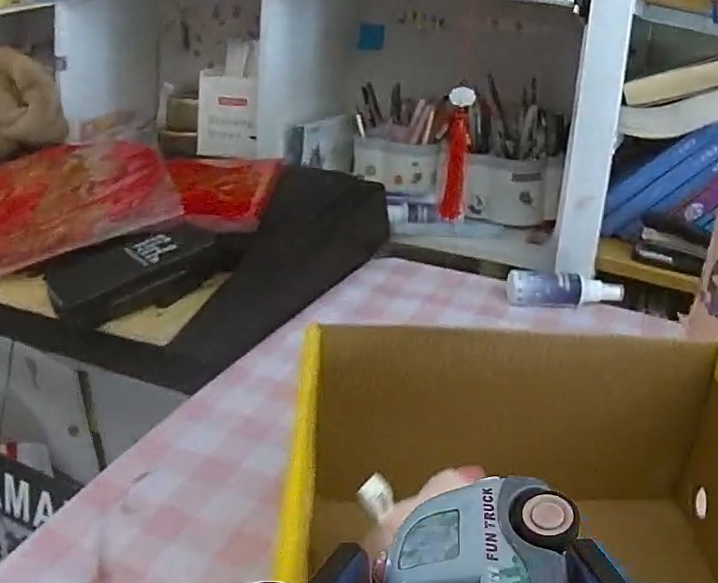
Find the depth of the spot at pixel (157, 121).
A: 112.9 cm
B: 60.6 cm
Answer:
A
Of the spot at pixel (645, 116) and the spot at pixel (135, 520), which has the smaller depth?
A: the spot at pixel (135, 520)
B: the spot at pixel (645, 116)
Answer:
A
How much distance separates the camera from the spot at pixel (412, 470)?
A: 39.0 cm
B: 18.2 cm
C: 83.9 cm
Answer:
A
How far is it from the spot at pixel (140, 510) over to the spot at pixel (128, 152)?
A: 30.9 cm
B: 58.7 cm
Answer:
B
